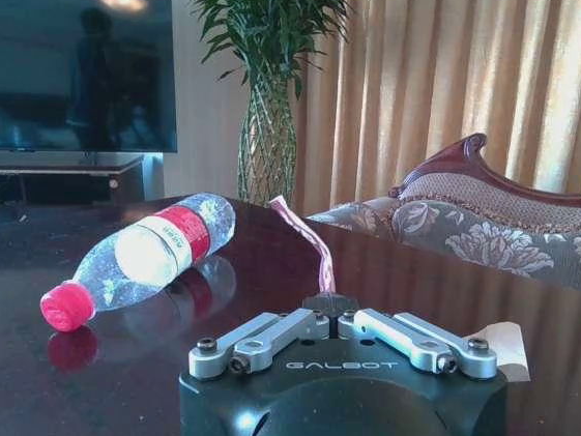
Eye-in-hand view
**Question:** how wide would u say the bottle @ x=140, y=258 is
**Answer:** Probably around 0.061 m.

**Question:** I'm curious how long the bottle @ x=140, y=258 is.
**Answer:** I'd put the bottle @ x=140, y=258 at 0.201 m.

